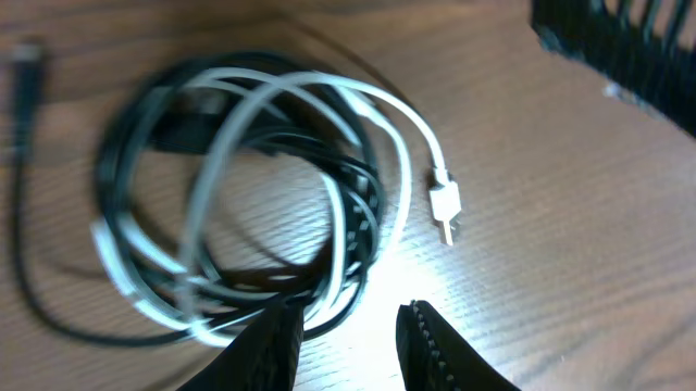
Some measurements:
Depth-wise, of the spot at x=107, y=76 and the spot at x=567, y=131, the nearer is the spot at x=107, y=76.
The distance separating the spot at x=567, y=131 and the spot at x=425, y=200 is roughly 7.1 cm.
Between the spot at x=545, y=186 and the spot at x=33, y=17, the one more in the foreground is the spot at x=33, y=17.
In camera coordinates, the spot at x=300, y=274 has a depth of 15.8 cm.
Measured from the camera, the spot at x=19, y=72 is 12.1 cm away.
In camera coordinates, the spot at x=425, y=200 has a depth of 15.7 cm.
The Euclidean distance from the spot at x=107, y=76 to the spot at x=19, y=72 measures 2.8 cm.
